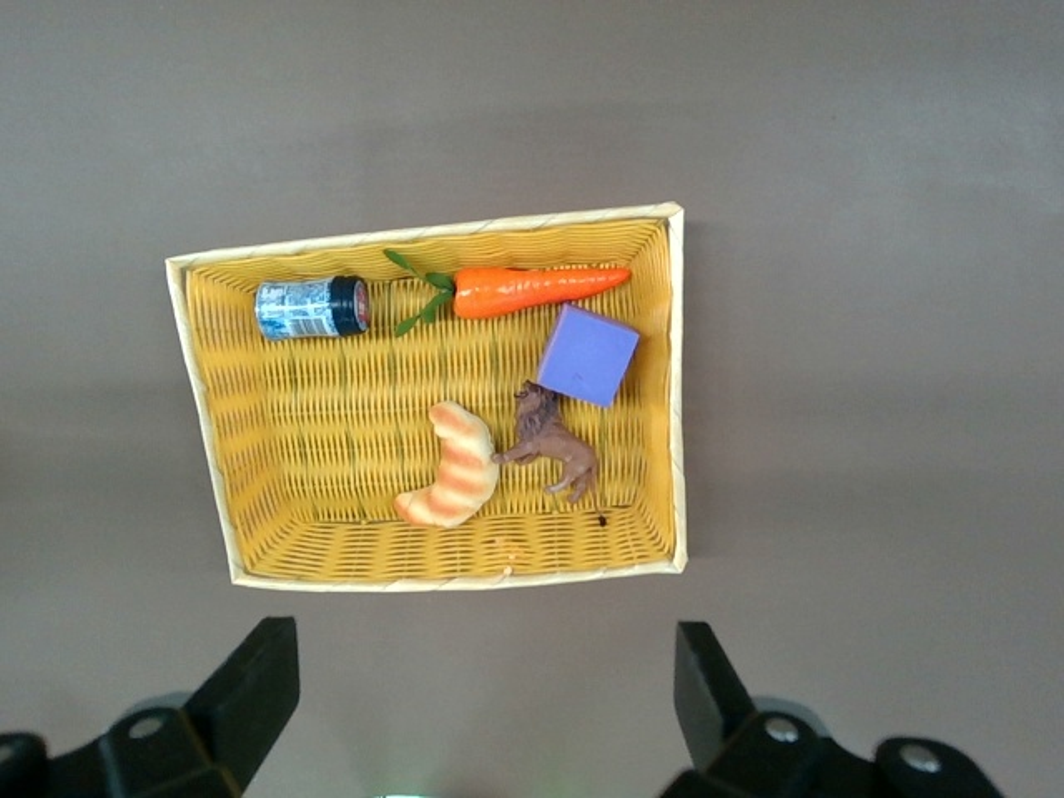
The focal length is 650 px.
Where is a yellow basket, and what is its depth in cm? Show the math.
Pixel: (206, 399)
Edges: (204, 433), (680, 387)
Size in pixels = √((680 - 204)² + (433 - 387)²) = 478 px
Physical size ≈ 38.1 cm
Distance from the camera = focal length × physical size / size in pixels = 650 × 38.1 / 478 = 51.8 cm
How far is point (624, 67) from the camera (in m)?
0.501
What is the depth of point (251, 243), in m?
0.543
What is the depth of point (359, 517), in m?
0.592
